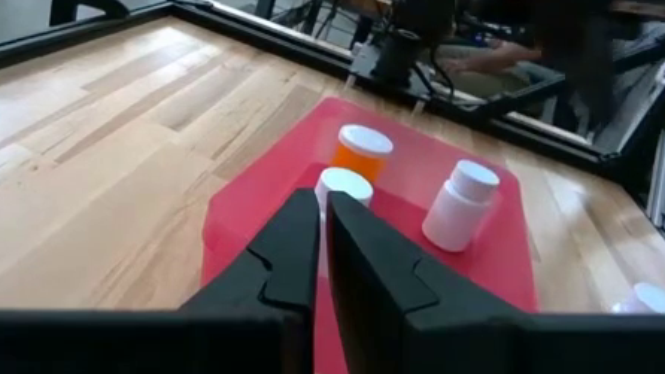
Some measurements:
Query: Express, in the camera's frame, the shift needed to bring the tilted white bottle at 458,201 to the location of the orange pill bottle at 364,143: left/right, up/down, forward/back.
Result: Left by 7.6 cm; up by 4.7 cm; back by 0.0 cm.
Query: Is the tilted white bottle at 458,201 narrow enough to grasp if the fingers open to 2 cm?
Result: No.
